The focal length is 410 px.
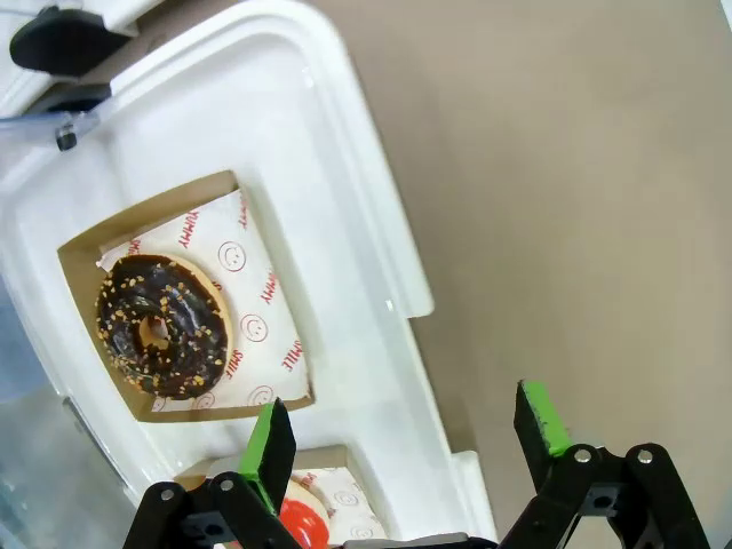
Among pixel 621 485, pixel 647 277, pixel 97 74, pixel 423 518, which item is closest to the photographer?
pixel 621 485

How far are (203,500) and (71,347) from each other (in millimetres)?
241

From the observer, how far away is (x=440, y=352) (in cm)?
24.4

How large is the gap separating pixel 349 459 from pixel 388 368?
0.223 ft

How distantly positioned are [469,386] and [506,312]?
0.052m

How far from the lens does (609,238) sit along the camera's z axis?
22.5 cm

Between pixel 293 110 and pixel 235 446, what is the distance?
0.221 metres

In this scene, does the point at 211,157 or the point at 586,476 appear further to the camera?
the point at 211,157

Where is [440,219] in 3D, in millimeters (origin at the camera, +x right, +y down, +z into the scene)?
(45, -35, 221)

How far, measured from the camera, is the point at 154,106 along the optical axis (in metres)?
0.194

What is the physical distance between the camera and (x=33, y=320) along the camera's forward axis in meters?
0.247

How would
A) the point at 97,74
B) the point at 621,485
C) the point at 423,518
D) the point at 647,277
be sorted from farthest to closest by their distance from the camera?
the point at 423,518, the point at 647,277, the point at 97,74, the point at 621,485

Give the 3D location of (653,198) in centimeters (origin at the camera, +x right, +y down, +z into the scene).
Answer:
(19.1, -5.5, 21.7)

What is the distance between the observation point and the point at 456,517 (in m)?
0.279

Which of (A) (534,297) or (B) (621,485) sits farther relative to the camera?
(A) (534,297)

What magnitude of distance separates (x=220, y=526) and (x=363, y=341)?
149mm

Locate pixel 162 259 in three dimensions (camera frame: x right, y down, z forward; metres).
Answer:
(-0.111, -0.014, 0.219)

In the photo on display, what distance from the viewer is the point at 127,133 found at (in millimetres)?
198

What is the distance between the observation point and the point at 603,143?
208mm

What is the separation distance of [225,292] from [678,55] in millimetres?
332

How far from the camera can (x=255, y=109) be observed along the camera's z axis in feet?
0.641

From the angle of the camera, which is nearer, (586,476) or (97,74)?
(586,476)

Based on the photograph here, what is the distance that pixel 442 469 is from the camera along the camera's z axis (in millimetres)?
263
